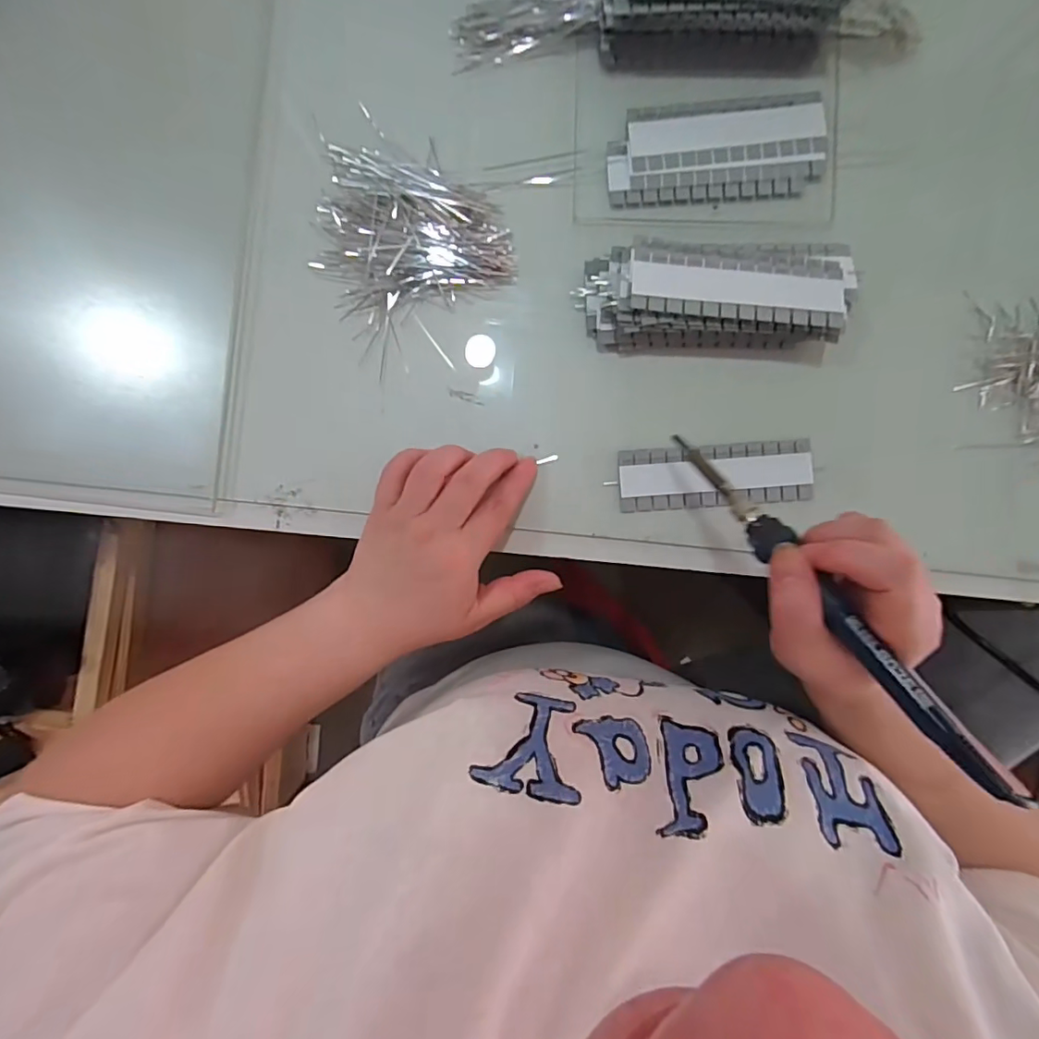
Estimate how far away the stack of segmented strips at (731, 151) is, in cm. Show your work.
Endpoints: (606, 163), (827, 143)
Real size ~ 14.2 cm
Apparent size = sqrt((827 - 606)**2 + (163 - 143)**2) = 222 px
Focal length ~ 530 px
Depth = focal length * real size / apparent size = 530 * 14.2 / 222 = 33.9 cm
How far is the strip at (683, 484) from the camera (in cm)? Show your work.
Endpoints: (615, 480), (814, 470)
Real size ~ 13.0 cm
Apparent size = sqrt((814 - 615)**2 + (480 - 470)**2) = 199 px
Depth = focal length * real size / apparent size = 530 * 13.0 / 199 = 34.6 cm
